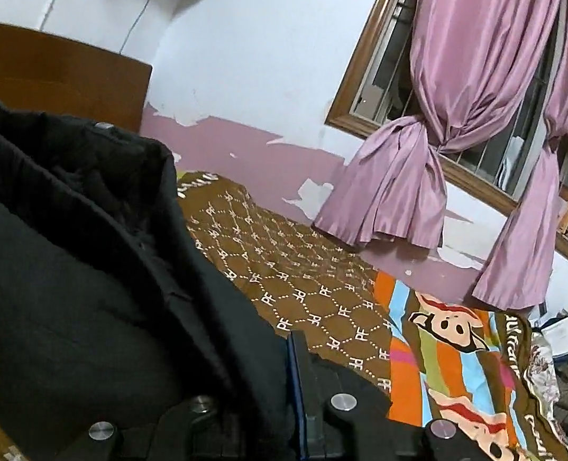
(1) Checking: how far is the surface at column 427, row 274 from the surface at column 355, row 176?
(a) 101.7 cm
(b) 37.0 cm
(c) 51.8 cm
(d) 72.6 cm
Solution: (c) 51.8 cm
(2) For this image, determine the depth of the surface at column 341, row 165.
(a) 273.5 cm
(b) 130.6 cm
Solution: (b) 130.6 cm
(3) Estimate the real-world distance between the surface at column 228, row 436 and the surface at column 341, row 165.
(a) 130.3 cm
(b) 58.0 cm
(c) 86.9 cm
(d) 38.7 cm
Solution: (a) 130.3 cm
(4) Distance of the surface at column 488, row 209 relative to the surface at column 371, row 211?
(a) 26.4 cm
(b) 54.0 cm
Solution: (b) 54.0 cm
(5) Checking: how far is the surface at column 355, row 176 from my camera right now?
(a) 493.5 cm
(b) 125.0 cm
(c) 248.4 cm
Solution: (b) 125.0 cm
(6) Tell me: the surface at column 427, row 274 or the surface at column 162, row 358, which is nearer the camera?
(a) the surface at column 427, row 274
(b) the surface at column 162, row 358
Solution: (b) the surface at column 162, row 358
